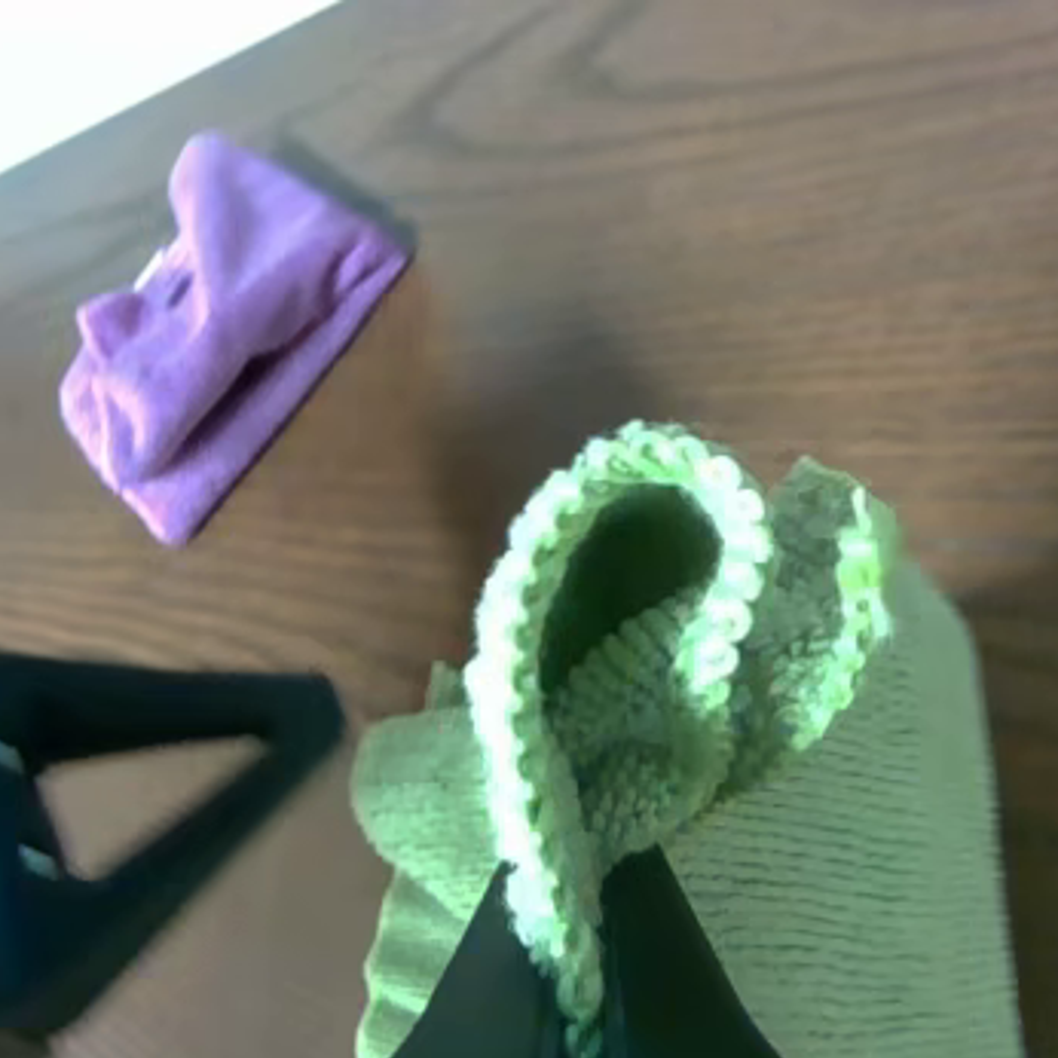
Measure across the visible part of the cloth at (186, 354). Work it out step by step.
Real size ≈ 13.8 cm
Edge pixels: (101, 473), (309, 186)
Apparent size = √((309 − 101)² + (473 − 186)²) = 354 px
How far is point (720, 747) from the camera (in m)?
0.09
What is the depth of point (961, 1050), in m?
0.17
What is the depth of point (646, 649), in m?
0.10
